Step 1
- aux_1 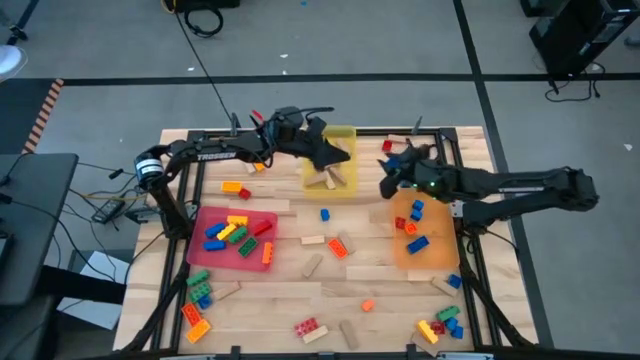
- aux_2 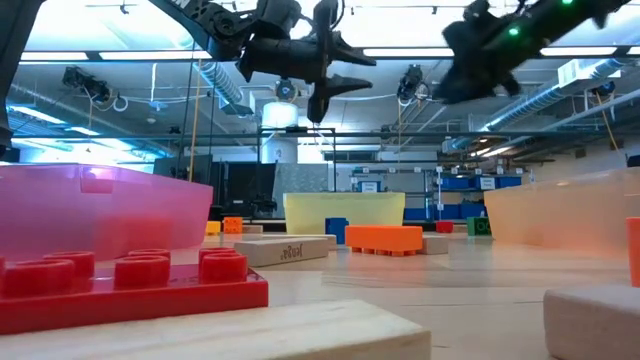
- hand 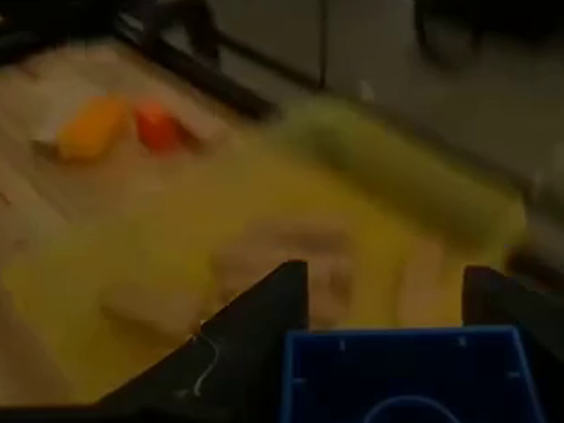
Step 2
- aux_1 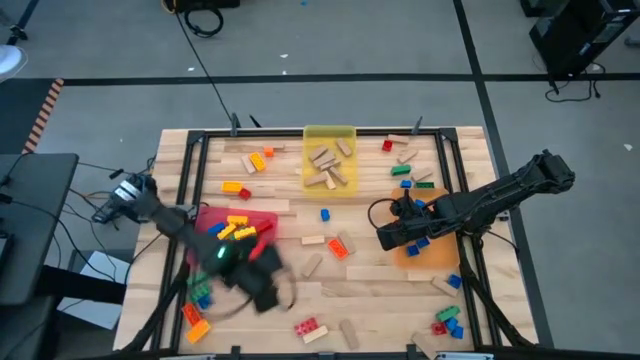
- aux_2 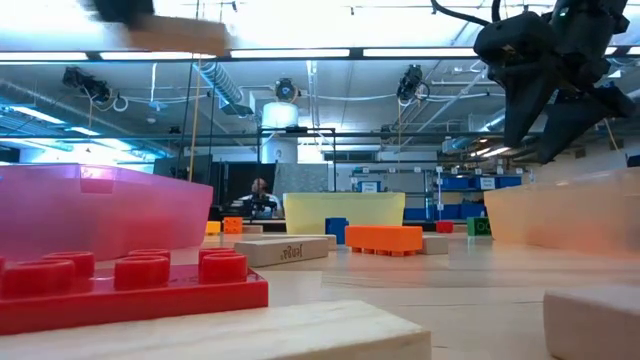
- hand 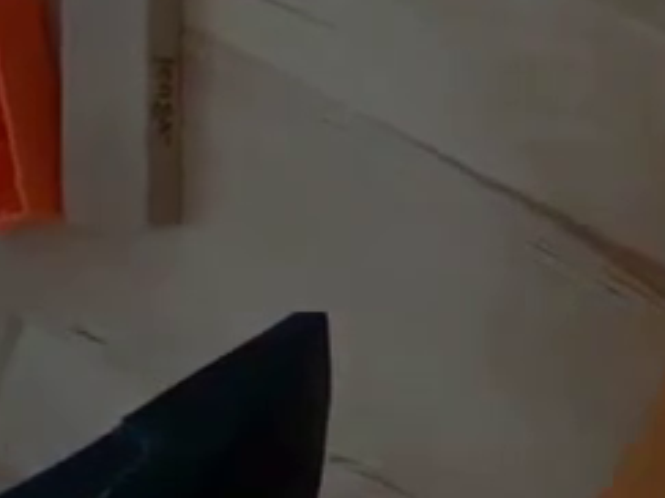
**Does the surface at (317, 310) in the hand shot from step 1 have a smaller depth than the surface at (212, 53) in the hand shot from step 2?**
No

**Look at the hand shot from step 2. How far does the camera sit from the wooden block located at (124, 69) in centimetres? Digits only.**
22.2

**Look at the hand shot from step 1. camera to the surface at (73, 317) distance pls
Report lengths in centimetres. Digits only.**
38.7

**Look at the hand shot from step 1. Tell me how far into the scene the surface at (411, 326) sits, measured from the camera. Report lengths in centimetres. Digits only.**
35.1

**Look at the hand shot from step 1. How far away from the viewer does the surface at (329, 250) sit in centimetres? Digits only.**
40.1

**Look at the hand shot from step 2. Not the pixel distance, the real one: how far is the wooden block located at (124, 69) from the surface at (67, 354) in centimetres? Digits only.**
8.0

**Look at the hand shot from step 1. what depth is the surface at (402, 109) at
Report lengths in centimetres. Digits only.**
207.3

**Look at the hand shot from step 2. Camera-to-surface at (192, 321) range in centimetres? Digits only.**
23.6

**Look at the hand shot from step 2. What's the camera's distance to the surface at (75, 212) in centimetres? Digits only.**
23.0

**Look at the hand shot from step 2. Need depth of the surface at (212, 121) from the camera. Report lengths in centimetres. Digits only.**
22.9

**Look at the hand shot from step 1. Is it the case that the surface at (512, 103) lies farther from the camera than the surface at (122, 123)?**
Yes

